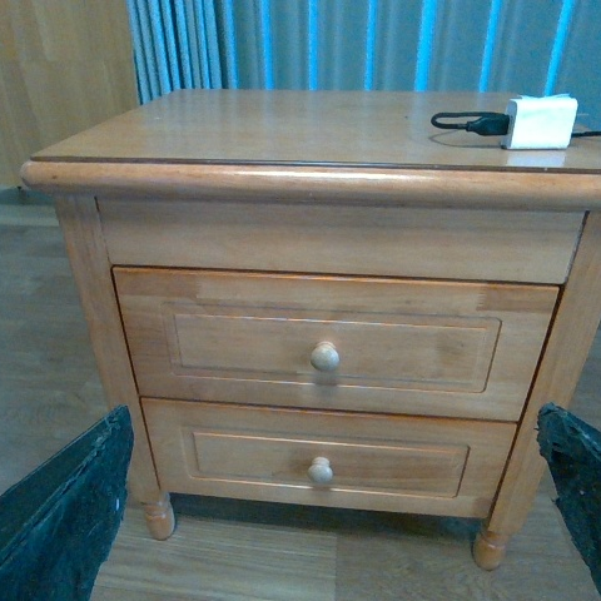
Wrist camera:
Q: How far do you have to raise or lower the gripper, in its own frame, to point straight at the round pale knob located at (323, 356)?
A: down 7.2 in
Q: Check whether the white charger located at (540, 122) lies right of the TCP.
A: yes
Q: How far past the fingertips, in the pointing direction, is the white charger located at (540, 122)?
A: approx. 12.7 in
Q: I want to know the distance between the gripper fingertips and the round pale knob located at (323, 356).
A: approx. 13.1 in
